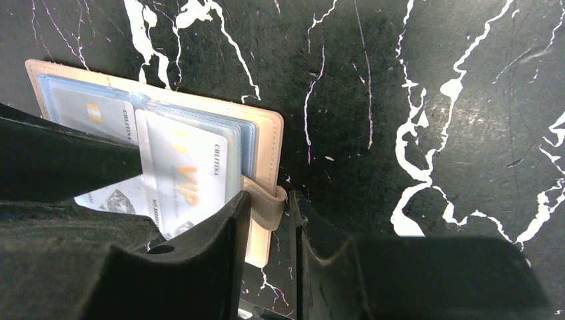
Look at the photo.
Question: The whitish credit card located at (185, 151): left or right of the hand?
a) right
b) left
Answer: b) left

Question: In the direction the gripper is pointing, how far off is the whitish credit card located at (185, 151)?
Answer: 0.02m

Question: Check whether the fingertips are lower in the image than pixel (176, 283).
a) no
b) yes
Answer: a) no

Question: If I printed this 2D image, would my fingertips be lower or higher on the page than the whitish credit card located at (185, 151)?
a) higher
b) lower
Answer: b) lower

